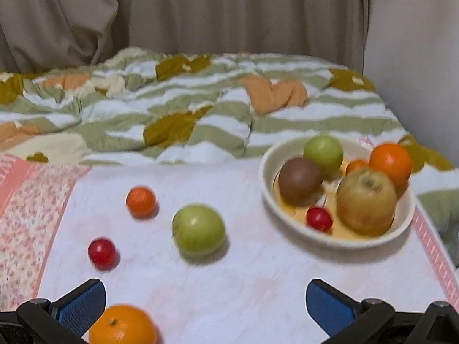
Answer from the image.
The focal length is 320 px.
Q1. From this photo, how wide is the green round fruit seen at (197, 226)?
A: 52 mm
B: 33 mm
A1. A

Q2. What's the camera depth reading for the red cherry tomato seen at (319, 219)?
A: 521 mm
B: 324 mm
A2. B

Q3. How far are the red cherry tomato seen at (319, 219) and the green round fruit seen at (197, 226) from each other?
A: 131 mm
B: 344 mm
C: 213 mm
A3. A

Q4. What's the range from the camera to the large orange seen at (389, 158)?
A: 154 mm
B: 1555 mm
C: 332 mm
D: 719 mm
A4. C

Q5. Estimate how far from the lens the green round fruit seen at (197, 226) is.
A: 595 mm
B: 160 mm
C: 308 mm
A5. C

